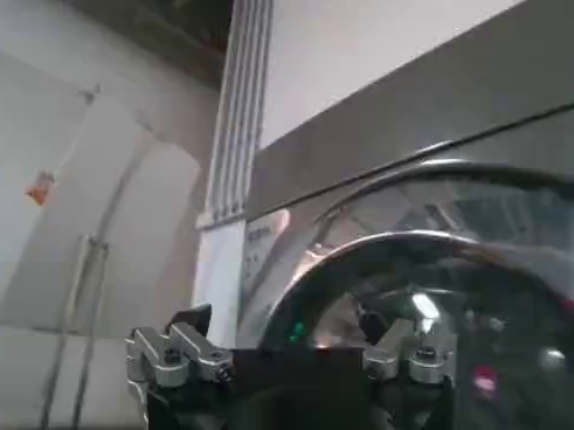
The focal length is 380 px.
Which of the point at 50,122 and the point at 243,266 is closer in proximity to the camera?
the point at 243,266

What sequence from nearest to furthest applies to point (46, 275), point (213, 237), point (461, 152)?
point (461, 152) < point (46, 275) < point (213, 237)

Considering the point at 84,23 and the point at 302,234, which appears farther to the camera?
the point at 84,23

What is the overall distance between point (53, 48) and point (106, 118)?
2368 mm

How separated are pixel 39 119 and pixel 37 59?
516mm

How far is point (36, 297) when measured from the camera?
127.4cm

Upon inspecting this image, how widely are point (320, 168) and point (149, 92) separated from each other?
3.519m

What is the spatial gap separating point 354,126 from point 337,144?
0.033 meters

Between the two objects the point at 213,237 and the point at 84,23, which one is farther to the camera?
the point at 84,23

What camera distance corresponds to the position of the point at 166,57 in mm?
3761

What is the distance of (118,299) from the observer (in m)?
1.512

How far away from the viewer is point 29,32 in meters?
2.990

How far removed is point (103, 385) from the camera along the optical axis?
9.437ft

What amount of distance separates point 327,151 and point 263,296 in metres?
0.226

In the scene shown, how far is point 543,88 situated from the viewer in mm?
356

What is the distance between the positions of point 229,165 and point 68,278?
3.460ft

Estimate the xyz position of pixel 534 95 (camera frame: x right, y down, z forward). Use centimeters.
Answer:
(22.7, -11.0, 36.0)

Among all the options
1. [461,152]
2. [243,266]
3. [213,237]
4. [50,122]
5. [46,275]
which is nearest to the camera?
[461,152]

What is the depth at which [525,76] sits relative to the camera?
1.211 ft

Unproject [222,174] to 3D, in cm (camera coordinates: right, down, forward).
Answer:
(-36.9, -22.8, 216.1)

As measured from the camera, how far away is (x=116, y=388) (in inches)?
115.54

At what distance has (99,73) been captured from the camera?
10.858 ft

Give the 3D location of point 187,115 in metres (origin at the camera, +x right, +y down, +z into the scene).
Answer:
(-1.012, -1.010, 3.827)
